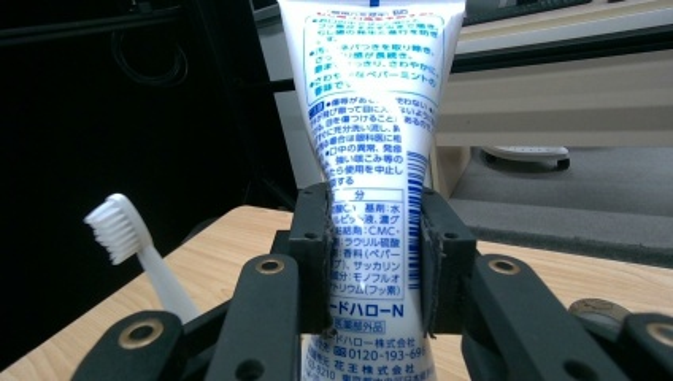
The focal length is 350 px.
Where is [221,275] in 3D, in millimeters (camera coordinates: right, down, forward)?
(-155, 115, 466)

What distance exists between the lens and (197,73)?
1422 mm

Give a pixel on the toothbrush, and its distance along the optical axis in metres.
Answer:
(130, 242), 0.132 metres

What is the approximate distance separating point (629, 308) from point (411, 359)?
32.1 centimetres

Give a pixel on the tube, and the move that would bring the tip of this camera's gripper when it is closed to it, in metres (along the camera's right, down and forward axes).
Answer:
(373, 119), offset (0.001, -0.025, -0.023)

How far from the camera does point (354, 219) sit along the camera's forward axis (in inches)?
3.40

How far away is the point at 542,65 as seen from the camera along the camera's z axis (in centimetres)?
106.5

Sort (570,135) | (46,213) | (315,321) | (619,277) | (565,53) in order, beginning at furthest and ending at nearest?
(570,135) > (46,213) > (565,53) > (619,277) > (315,321)

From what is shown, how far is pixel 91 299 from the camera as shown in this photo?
3.813 feet

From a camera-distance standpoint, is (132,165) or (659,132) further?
(132,165)

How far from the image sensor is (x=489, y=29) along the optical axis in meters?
1.12

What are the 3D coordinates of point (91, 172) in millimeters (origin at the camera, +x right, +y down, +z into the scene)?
(-810, -59, 1134)

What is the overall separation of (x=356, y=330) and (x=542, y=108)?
128.1 centimetres

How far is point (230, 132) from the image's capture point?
148.7cm

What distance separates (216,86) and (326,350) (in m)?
1.45

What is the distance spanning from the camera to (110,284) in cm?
121.0

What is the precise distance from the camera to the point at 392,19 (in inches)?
3.65

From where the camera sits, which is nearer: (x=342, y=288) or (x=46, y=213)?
(x=342, y=288)

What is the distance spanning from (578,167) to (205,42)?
168.4cm
